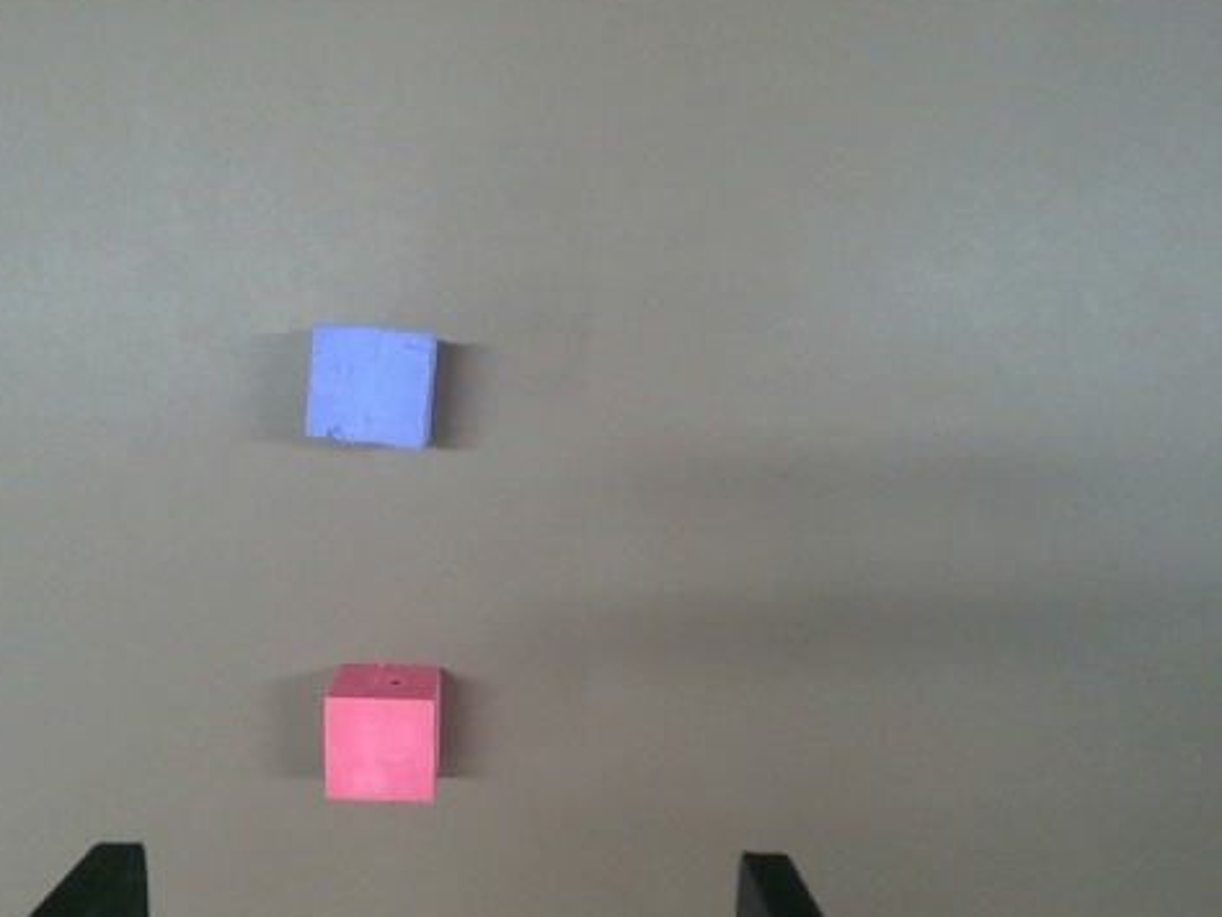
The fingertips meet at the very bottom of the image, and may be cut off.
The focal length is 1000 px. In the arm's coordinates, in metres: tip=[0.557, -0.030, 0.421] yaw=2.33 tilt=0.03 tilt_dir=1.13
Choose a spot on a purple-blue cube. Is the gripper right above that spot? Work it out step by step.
Purple-blue cube: pixel (370, 375)
Where the gripper would land: (481, 551)
Gap right in the image ≈ -0.054 m
Gap up in the image ≈ 0.100 m
Image right, in the arm's axes = (cos(yaw), sin(yaw)) = (cos(2.33), sin(2.33)) = (-0.688, 0.725)
Image up, in the arm's axes = (-sin(yaw), cos(yaw)) = (-0.725, -0.688)
Move = gap right * image right + gap up * image up = -0.054 * (-0.688, 0.725) + 0.100 * (-0.725, -0.688) = (-0.035, -0.108) m
New position = tip + move = (0.557, -0.030) + (-0.035, -0.108) = (0.522, -0.138) m
Distance to move = sqrt((-0.035)^2 + (-0.108)^2) = 0.114 m
Lined up (within 0.02 m)? 0.114 >= 0.02, so no
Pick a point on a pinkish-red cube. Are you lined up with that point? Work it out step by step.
Pinkish-red cube: pixel (381, 706)
Where the gripper would land: (481, 551)
Gap right in the image ≈ -0.056 m
Gap up in the image ≈ -0.076 m
Image right, in the arm's axes = (cos(yaw), sin(yaw)) = (cos(2.33), sin(2.33)) = (-0.688, 0.725)
Image up, in the arm's axes = (-sin(yaw), cos(yaw)) = (-0.725, -0.688)
Move = gap right * image right + gap up * image up = -0.056 * (-0.688, 0.725) + (-0.076) * (-0.725, -0.688) = (0.094, 0.012) m
New position = tip + move = (0.557, -0.030) + (0.094, 0.012) = (0.651, -0.018) m
Distance to move = sqrt(0.094^2 + 0.012^2) = 0.095 m
Lined up (within 0.02 m)? 0.095 >= 0.02, so no
